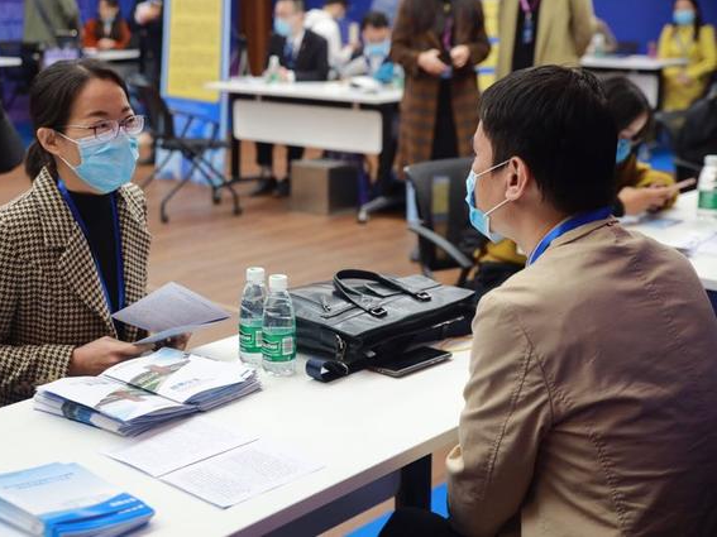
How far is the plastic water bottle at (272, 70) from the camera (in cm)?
799.6
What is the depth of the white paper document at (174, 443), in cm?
189.0
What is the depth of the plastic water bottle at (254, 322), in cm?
233.4
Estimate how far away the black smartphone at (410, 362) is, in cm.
231.4
